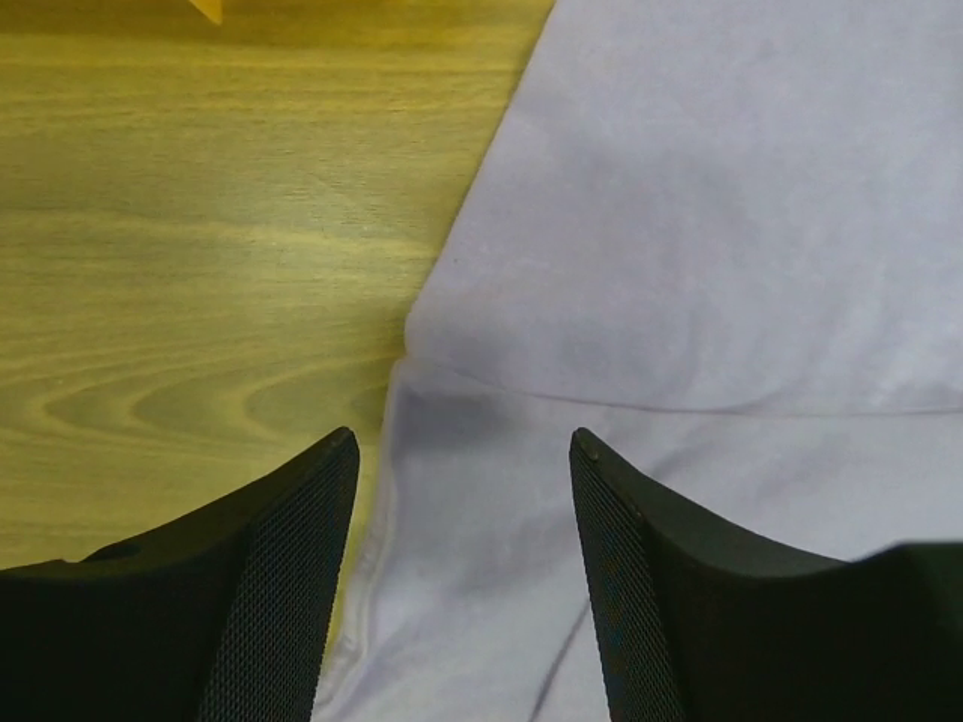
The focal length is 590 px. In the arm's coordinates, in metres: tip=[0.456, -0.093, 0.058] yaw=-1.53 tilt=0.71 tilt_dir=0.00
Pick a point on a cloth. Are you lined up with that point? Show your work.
Cloth: pixel (700, 263)
Going straight down, the gripper lands at: (461, 406)
Gap right in the image ≈ 0.073 m
Gap up in the image ≈ 0.045 m
Image right, in the arm's axes = (cos(yaw), sin(yaw)) = (cos(-1.53), sin(-1.53)) = (0.041, -0.999)
Image up, in the arm's axes = (-sin(yaw), cos(yaw)) = (0.999, 0.041)
Move = gap right · image right + gap up · image up = 0.073 · (0.041, -0.999) + 0.045 · (0.999, 0.041) = (0.048, -0.071) m
Goal = tip + move = (0.456, -0.093) + (0.048, -0.071) = (0.504, -0.164) m
Distance to move = √(0.048² + (-0.071)²) = 0.086 m
Lined up (within 0.02 m)? 0.086 ≥ 0.02, so no
